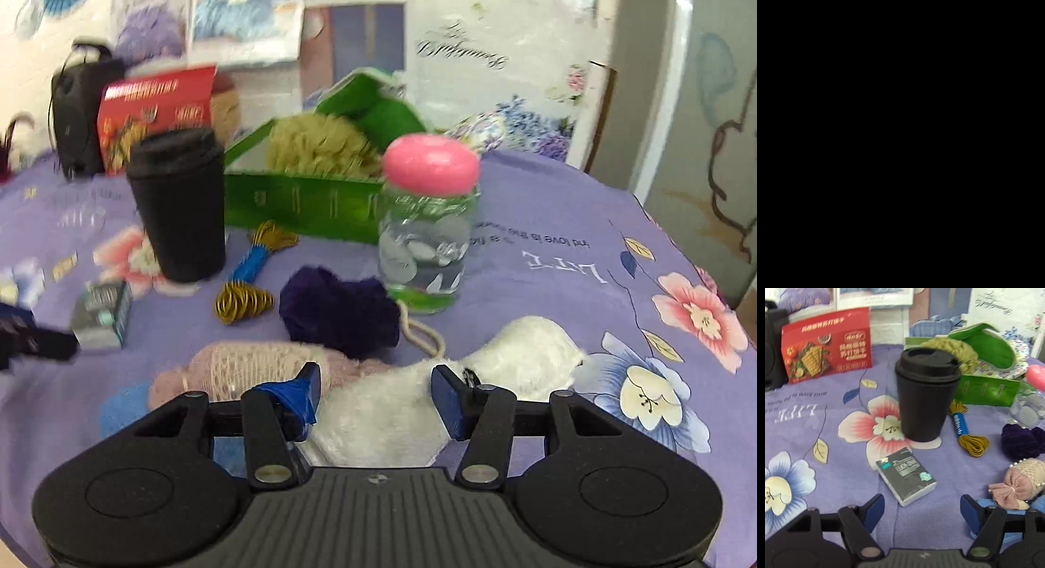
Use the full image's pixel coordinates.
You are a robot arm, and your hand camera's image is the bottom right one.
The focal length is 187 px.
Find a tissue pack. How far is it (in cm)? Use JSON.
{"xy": [907, 480], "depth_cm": 20.2}
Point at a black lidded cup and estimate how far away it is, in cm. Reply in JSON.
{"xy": [927, 396], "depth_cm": 21.2}
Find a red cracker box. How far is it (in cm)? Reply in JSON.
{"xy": [828, 345], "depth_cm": 33.7}
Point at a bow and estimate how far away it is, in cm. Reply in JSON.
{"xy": [1010, 491], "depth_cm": 19.5}
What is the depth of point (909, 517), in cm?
19.5
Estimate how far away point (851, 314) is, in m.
0.314
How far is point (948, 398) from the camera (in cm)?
22.4
